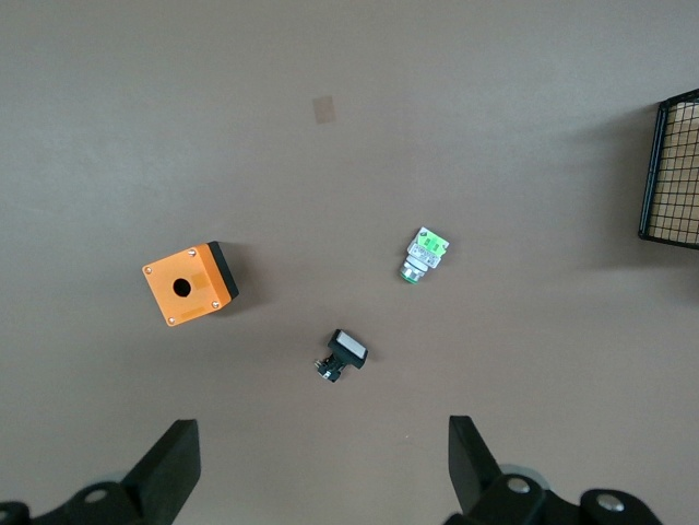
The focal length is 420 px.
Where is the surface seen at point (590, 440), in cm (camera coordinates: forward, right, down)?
(55.2, 31.2, 22.8)

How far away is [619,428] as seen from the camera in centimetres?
54.7

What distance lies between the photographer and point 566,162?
0.490 metres

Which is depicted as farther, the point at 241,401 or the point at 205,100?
the point at 241,401

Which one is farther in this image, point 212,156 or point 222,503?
point 222,503

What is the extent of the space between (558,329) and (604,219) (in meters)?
0.144

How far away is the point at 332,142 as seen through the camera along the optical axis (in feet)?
1.641

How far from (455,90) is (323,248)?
24.0 cm

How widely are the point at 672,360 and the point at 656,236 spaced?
162mm

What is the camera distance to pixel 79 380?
1.897 feet

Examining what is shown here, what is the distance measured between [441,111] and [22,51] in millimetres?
501

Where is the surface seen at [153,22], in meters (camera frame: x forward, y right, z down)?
(0.486, -0.231, -0.283)

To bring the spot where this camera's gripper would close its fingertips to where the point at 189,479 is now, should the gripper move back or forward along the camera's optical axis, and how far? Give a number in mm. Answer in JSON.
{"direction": "back", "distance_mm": 22}

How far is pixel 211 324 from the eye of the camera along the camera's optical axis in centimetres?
55.1

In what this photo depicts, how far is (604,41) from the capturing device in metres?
0.463

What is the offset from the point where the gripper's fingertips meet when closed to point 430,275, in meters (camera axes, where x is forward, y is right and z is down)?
(0.359, 0.106, -0.053)

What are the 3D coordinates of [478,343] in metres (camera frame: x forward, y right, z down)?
(0.536, 0.160, 0.097)

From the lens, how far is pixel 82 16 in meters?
0.489

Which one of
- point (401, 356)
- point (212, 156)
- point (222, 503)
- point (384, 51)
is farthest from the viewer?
point (222, 503)

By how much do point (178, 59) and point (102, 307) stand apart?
1.081 feet

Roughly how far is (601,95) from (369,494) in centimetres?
58.3

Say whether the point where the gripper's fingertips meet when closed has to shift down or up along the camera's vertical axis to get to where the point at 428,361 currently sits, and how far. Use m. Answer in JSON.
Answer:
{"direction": "down", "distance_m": 0.059}

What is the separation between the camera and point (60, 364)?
575 mm

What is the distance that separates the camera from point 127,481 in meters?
0.115

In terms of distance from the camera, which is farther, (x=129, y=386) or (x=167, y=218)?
(x=129, y=386)

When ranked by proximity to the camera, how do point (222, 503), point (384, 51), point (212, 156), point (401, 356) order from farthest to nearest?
point (222, 503) > point (401, 356) > point (212, 156) > point (384, 51)

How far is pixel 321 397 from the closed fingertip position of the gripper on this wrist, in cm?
41.4
